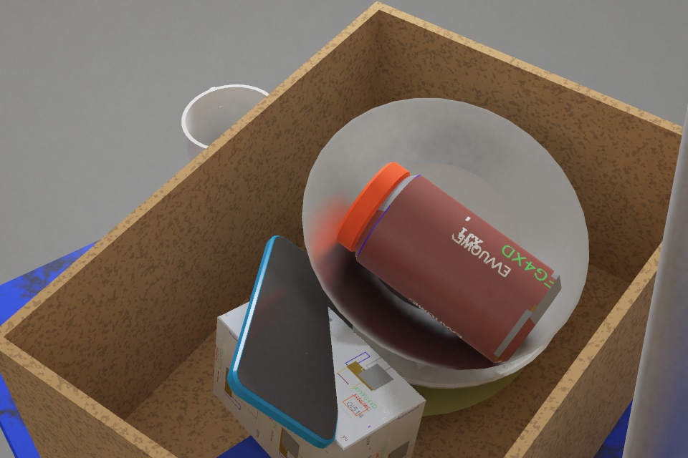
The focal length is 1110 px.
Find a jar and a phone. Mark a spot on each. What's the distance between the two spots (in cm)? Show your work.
Jar: at (448, 261), depth ≈ 67.7 cm
Phone: at (288, 346), depth ≈ 67.3 cm
Difference across the image ≈ 11.0 cm
Depth difference = 67.7 - 67.3 = 0.4 cm
Straight-line distance = √(difference across the image² + depth difference²) = √(11.0² + 0.4²) = 11.0 cm
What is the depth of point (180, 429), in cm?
80.9
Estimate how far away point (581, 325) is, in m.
0.86
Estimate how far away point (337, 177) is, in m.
0.76
